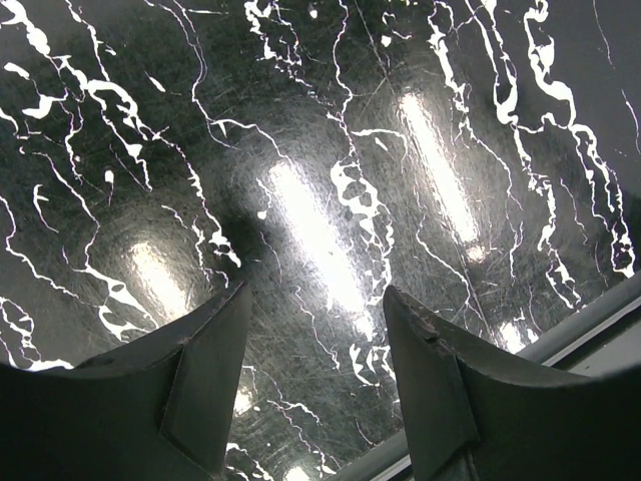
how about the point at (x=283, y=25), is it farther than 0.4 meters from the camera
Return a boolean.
False
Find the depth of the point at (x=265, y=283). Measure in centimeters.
25.5 centimeters
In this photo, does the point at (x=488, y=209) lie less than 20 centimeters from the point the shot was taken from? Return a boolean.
False
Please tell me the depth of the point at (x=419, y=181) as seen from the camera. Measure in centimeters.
27.0 centimeters
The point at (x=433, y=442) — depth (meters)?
0.090 meters
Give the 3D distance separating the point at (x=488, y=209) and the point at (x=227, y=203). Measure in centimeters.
18.6 centimeters
